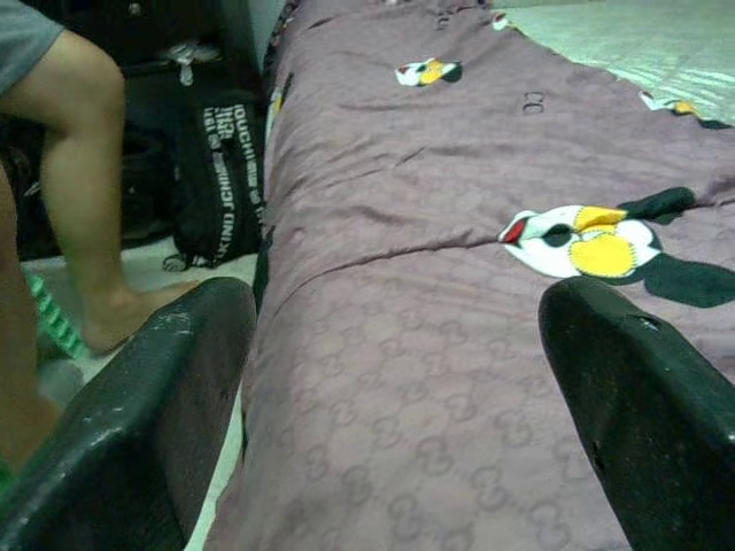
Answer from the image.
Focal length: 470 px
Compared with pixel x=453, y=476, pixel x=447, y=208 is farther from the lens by 18 centimeters.
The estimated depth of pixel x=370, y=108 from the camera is 58 centimeters.
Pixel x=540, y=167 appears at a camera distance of 40 centimeters.
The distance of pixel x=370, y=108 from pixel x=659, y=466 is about 57 centimeters.
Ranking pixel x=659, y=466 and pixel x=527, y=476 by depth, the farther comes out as pixel x=527, y=476.
